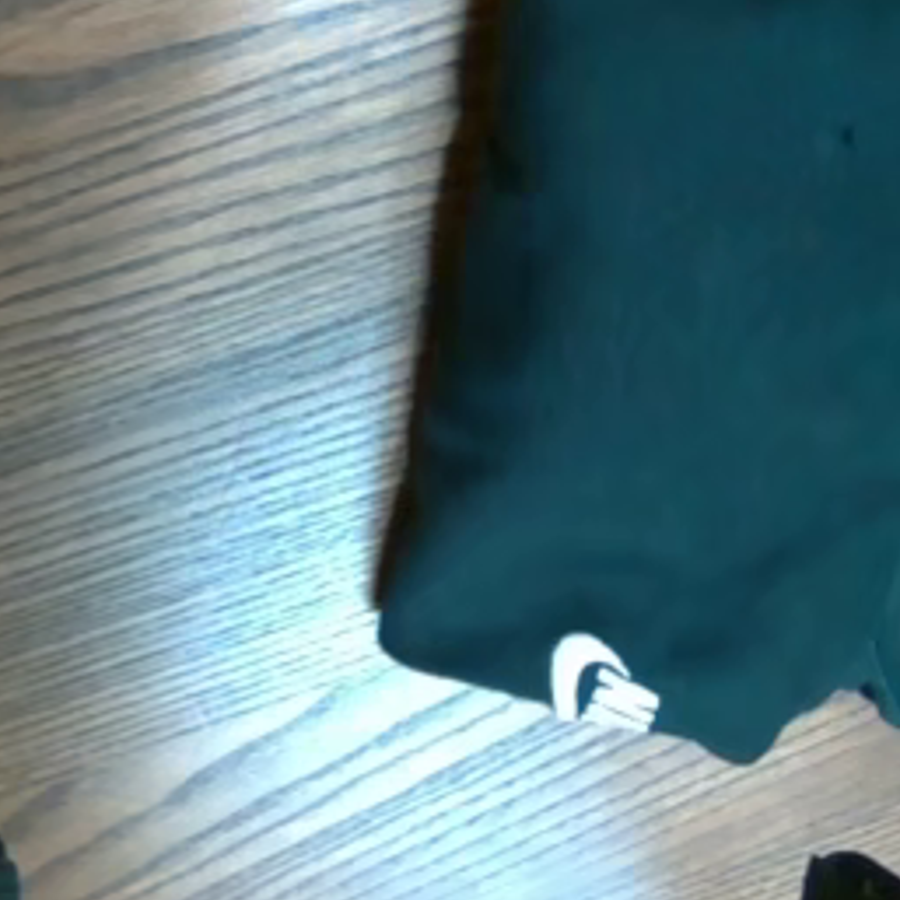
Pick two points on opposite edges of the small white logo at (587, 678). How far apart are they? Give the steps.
True size ~ 2.3 cm
Edges: (550, 673), (647, 688)
Size in pixels = sqrt((647 - 550)**2 + (688 - 673)**2) = 98 px
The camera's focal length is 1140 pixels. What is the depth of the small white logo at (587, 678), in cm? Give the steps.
Depth = focal length * true size / size in pixels = 1140 * 2.3 / 98 = 26.8 cm
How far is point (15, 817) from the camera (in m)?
0.28
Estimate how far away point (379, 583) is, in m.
0.27
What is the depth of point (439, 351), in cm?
24.0
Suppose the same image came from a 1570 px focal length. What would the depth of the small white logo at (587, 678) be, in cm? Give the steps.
Depth = focal length * true size / size in pixels = 1570 * 2.3 / 98 = 36.8 cm
